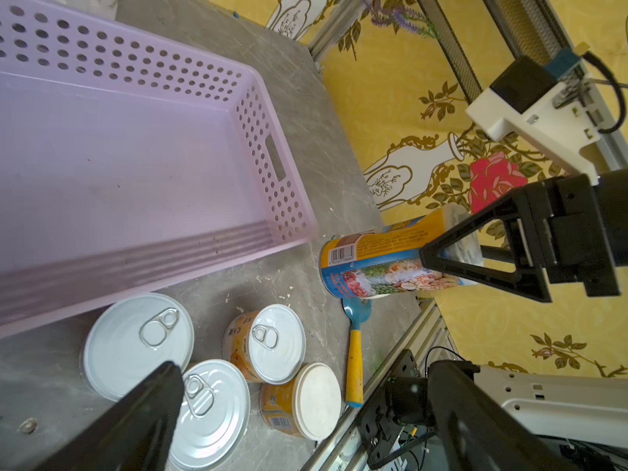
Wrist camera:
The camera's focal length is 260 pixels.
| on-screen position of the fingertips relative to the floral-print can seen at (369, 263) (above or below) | below |
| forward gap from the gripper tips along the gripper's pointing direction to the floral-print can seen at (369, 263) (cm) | 14 |
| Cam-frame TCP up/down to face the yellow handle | down |
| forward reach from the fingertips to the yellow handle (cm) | 19 |
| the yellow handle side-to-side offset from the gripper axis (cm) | 8 right |
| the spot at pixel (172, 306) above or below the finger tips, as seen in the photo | above |
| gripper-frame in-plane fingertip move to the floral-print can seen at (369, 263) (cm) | 6 right; 5 down |
